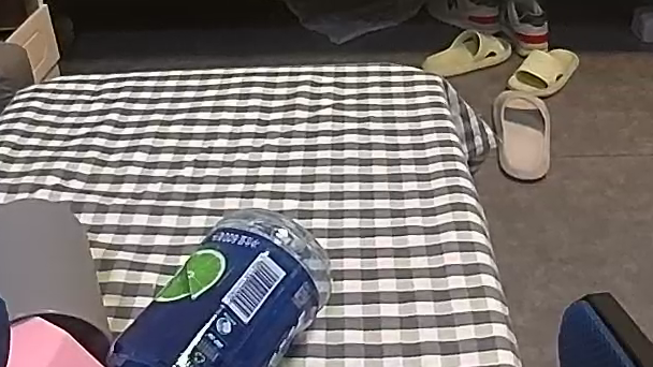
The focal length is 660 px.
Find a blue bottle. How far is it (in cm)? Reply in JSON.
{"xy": [201, 351], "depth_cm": 26.7}
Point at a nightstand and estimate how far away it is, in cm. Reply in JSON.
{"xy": [4, 2], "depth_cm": 144.7}
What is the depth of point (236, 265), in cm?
30.4
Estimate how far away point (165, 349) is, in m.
0.265
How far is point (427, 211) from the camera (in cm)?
42.3
